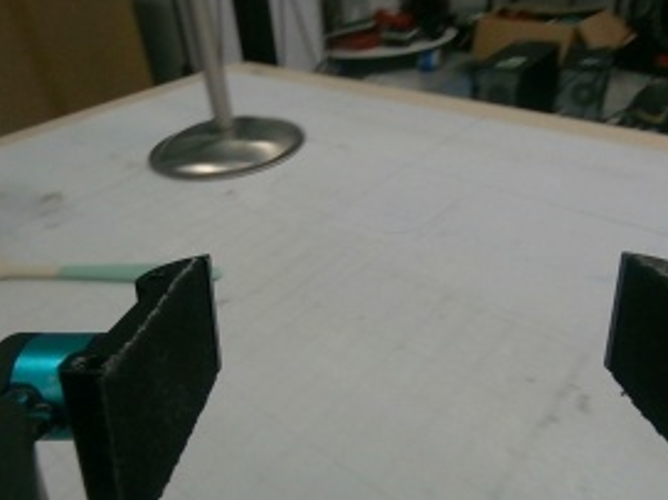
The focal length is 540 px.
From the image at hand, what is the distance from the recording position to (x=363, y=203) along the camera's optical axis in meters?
0.402

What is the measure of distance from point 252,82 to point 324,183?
1.084ft

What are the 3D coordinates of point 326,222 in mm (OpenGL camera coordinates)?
(-5, 19, -384)

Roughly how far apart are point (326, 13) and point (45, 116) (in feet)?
6.189

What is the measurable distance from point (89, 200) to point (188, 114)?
0.668 feet

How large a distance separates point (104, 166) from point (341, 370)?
1.169 feet

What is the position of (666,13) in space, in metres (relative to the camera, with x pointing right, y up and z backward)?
(1.442, 1.026, -2.271)

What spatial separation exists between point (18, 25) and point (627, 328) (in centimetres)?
199.0

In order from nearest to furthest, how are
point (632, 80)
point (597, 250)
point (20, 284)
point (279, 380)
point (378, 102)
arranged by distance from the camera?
1. point (279, 380)
2. point (597, 250)
3. point (20, 284)
4. point (378, 102)
5. point (632, 80)

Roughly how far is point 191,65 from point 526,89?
1.321 meters

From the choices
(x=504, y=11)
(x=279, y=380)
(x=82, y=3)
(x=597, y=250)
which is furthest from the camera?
(x=504, y=11)

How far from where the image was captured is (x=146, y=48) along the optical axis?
7.836 ft

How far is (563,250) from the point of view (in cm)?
33.0

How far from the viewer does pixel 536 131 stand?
1.608 ft

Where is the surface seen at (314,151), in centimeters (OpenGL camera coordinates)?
(-1.8, 9.0, -49.5)

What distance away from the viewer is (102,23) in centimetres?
183.3

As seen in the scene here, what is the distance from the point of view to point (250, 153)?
485mm

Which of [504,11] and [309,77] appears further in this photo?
[504,11]

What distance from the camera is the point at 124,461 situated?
2.62 inches

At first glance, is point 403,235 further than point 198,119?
No

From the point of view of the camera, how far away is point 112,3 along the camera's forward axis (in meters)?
1.842

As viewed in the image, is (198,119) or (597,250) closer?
(597,250)

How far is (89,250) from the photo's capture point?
38.5 cm
